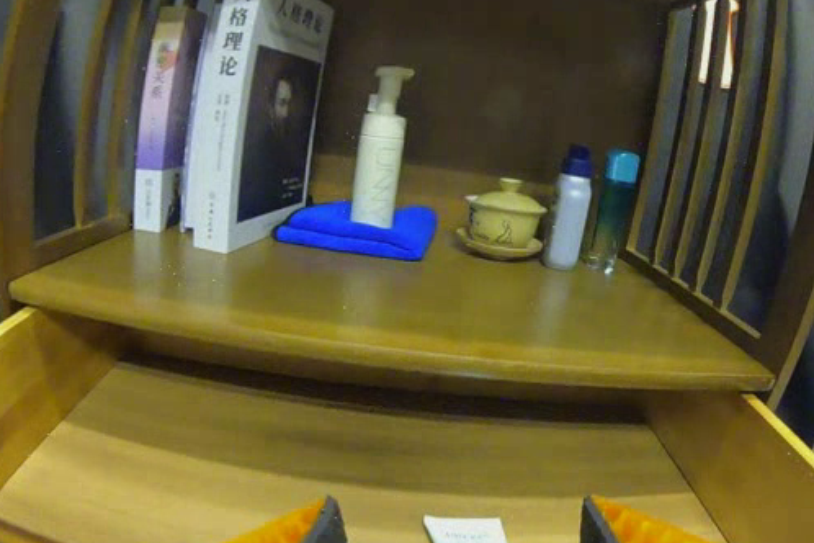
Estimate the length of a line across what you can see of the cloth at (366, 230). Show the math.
True size ≈ 14.6 cm
Edges: (282, 225), (434, 235)
Size in the image = √((434 − 282)² + (235 − 225)²) = 152 px
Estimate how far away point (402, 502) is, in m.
0.311
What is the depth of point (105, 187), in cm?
38.3
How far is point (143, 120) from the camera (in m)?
0.402
